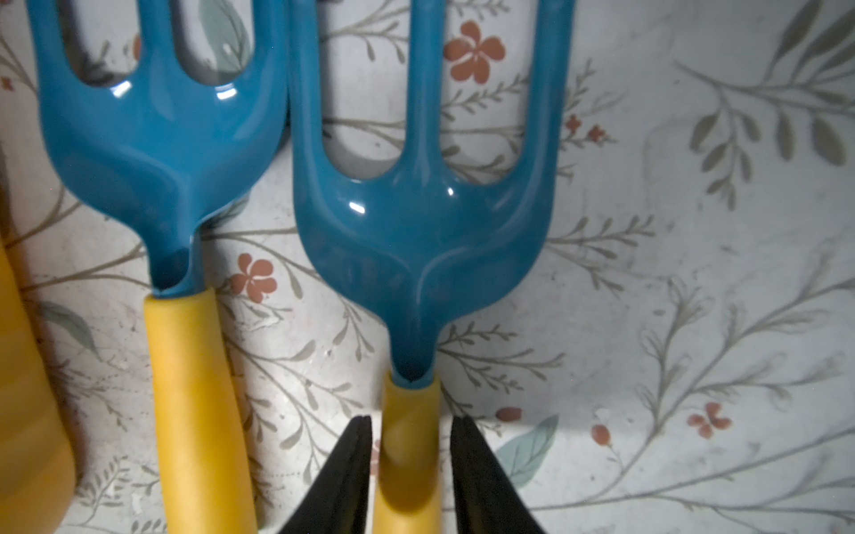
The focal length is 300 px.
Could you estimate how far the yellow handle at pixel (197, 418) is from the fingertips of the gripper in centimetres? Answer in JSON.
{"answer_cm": 6.9}
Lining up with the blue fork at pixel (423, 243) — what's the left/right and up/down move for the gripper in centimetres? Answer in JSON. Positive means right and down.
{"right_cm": 0.1, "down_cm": -5.3}
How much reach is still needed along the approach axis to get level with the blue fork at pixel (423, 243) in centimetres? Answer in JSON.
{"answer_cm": 1.9}
